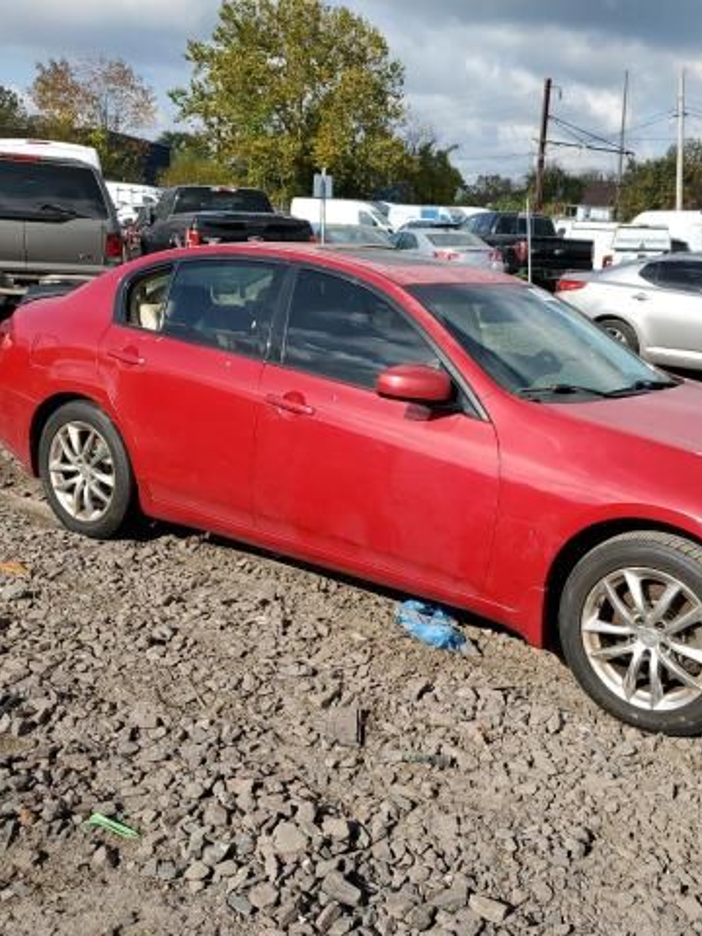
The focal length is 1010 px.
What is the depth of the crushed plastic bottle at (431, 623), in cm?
435.2
